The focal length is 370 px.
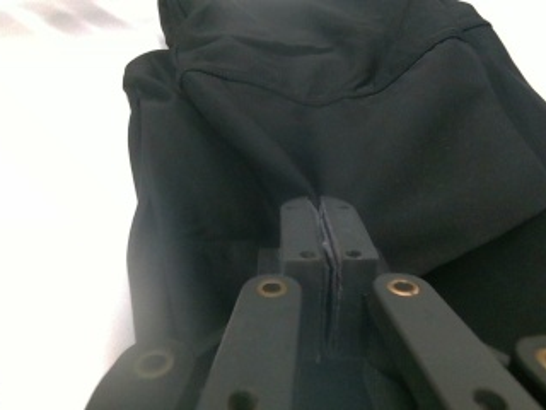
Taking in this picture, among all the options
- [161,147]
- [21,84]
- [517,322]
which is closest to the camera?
[517,322]

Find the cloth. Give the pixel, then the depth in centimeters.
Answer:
(396,110), 18.7 centimeters

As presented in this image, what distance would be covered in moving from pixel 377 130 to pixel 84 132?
0.543 ft

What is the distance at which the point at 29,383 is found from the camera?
0.473 feet

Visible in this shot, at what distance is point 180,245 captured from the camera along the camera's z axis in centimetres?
15.9

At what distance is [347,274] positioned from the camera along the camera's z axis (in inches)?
3.29

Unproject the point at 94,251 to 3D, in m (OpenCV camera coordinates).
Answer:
(-0.083, 0.022, 0.174)

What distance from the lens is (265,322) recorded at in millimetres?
62

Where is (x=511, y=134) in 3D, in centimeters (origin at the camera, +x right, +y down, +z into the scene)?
(11.3, -3.4, 17.3)

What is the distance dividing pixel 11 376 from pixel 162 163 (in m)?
0.105

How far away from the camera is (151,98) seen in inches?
7.72

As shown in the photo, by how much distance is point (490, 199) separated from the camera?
0.163m

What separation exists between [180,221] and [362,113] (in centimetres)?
10.6

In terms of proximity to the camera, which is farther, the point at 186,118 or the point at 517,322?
the point at 186,118

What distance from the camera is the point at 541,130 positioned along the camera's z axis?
176 mm

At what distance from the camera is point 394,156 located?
177 mm

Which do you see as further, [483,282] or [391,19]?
[391,19]

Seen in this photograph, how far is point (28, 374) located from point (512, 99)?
0.253 meters
